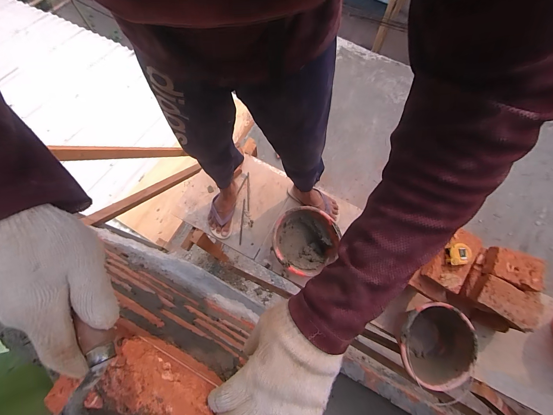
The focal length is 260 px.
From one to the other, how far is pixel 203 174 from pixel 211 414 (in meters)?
0.998

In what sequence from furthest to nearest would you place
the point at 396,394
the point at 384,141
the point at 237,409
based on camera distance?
the point at 384,141 > the point at 396,394 > the point at 237,409

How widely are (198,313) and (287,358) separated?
16.96 inches

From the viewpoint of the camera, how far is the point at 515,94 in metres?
0.156

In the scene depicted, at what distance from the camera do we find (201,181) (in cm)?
117.5

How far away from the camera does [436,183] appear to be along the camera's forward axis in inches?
7.65

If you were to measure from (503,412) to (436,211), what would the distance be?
123.3 centimetres

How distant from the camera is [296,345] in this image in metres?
0.245

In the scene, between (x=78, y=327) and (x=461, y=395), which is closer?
(x=78, y=327)

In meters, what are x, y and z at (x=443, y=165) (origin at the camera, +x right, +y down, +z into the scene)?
(0.121, -0.030, 0.191)

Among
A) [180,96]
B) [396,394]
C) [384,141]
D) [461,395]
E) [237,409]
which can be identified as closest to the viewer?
[237,409]

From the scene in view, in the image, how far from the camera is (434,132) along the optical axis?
0.196 metres

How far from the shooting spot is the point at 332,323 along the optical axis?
238 millimetres

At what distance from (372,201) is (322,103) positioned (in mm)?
391

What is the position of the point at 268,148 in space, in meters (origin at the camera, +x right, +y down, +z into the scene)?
(-0.082, -0.576, 2.588)

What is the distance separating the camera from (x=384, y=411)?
5.450ft

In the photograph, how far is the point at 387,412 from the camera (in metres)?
1.649

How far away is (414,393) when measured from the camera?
1.752 meters

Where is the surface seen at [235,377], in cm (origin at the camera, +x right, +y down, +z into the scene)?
(-4.0, 16.5, 25.7)

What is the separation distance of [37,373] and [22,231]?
2.042m

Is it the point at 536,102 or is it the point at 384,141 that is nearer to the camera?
the point at 536,102

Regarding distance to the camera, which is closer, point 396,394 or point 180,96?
point 180,96

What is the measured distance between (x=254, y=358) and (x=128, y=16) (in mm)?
324
